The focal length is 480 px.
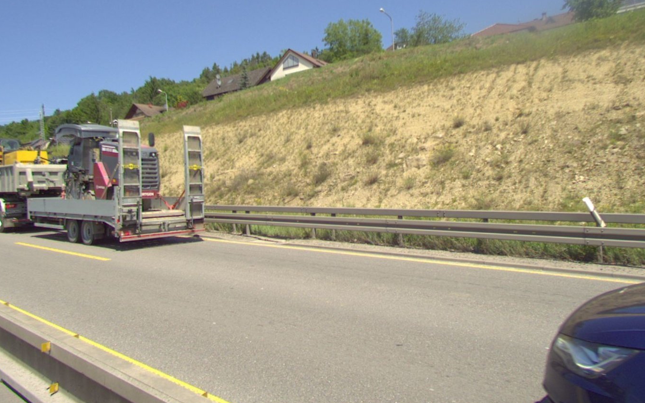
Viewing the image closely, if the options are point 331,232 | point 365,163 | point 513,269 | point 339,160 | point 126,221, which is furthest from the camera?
point 339,160

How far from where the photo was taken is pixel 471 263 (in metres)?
8.92

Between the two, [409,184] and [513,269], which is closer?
[513,269]

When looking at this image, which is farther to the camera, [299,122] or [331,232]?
[299,122]

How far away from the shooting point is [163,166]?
1120 centimetres

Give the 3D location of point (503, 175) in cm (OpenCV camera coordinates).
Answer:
(548, -76, 1454)

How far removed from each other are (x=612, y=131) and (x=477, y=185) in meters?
4.14

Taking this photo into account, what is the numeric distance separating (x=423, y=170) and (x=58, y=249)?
38.6 ft

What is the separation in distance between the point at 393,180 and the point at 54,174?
11.9 meters

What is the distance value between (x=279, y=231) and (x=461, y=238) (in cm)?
592

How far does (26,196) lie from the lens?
17.2 m

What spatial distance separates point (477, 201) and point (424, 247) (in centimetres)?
431

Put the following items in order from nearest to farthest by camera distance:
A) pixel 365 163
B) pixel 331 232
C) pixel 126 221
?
1. pixel 126 221
2. pixel 331 232
3. pixel 365 163

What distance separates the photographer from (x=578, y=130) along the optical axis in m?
15.1

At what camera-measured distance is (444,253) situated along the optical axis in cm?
990

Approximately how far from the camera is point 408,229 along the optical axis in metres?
10.5

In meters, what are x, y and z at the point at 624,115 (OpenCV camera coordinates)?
(9.31, -2.60, 14.81)

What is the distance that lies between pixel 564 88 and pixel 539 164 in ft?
16.6

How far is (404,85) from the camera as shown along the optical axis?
24778 mm

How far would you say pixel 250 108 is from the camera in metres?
32.9

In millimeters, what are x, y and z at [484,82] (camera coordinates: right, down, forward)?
(7129, -5117, 20971)

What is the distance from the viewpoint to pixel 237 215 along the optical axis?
46.5ft

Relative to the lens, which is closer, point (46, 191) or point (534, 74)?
point (46, 191)
